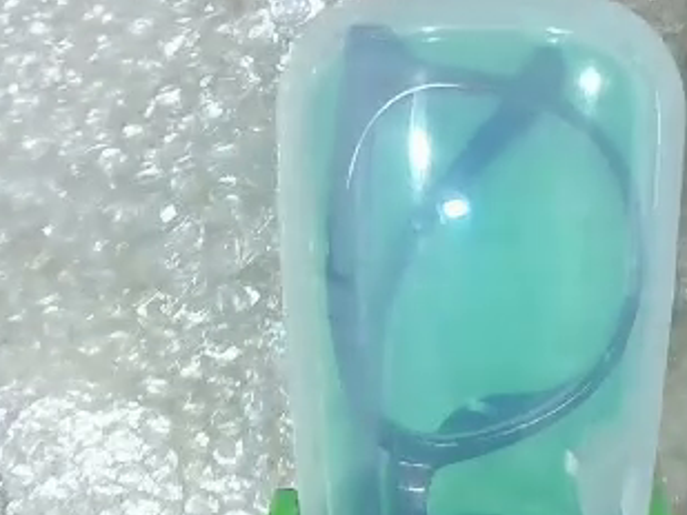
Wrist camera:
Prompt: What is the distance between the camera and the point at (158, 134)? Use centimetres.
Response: Approximately 18.2 centimetres

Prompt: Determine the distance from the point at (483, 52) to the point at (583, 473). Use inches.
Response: Approximately 2.4 inches

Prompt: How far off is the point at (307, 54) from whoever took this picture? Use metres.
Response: Approximately 0.112 metres

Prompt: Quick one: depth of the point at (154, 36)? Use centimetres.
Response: Approximately 17.6 centimetres

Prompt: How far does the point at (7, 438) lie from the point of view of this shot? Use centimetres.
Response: Approximately 20.5 centimetres

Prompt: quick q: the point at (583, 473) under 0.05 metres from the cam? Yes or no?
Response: No

